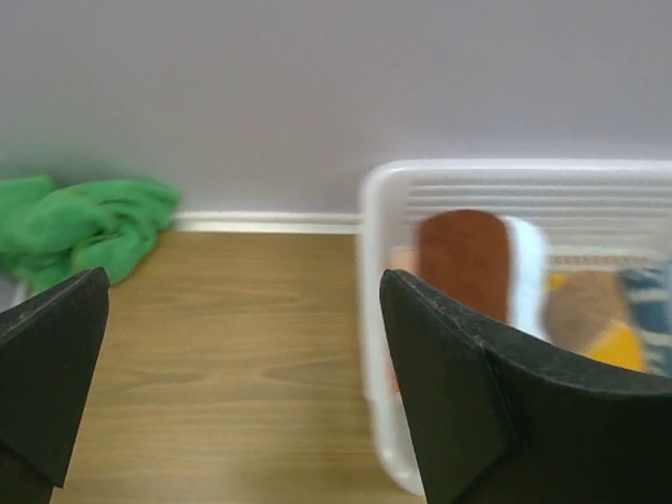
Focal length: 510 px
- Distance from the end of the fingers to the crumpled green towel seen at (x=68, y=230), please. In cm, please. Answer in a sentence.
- The gap from the gripper tips to the crumpled green towel seen at (x=68, y=230) is around 35.3 cm.
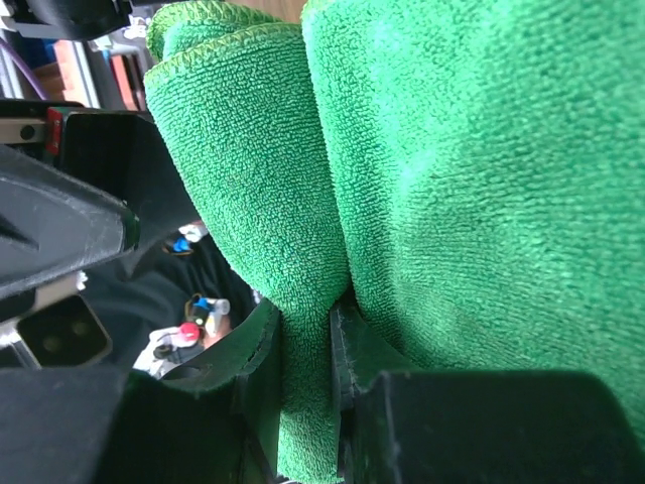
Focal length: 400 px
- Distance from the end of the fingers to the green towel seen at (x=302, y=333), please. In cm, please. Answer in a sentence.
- The gap from the gripper tips to the green towel seen at (x=302, y=333) is around 3.1 cm.
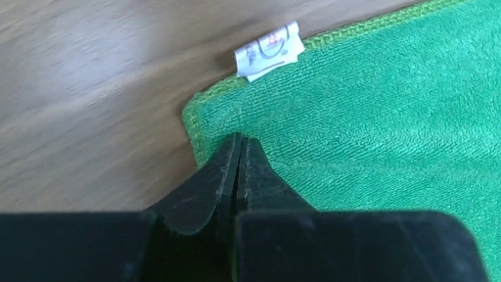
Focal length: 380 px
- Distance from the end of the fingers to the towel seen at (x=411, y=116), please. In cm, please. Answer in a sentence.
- The gap from the gripper tips to the towel seen at (x=411, y=116) is around 7.3 cm.
